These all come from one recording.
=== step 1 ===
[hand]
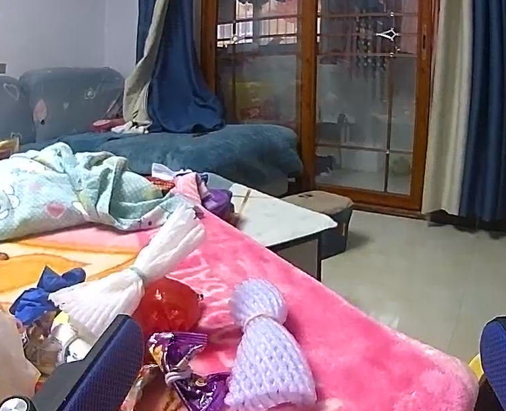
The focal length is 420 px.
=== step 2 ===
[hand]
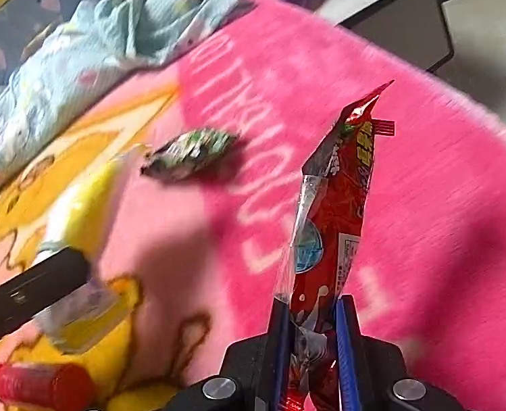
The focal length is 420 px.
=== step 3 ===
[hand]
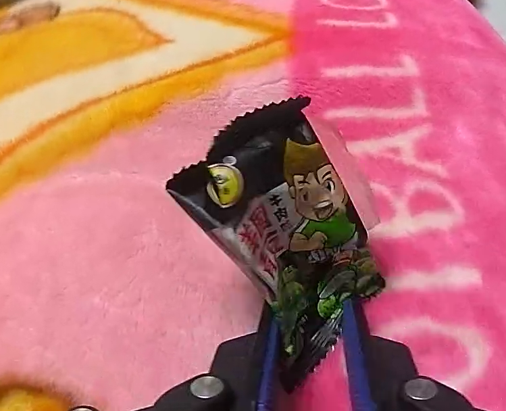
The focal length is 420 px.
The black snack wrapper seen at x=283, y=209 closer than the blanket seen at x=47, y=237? Yes.
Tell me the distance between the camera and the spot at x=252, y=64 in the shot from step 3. About 0.21 m.
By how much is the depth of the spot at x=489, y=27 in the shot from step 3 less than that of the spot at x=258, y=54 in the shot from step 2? 0.13 m.
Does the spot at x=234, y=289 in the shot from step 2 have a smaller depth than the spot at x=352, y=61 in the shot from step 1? Yes.
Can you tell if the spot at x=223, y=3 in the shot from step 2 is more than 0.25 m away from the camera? Yes.
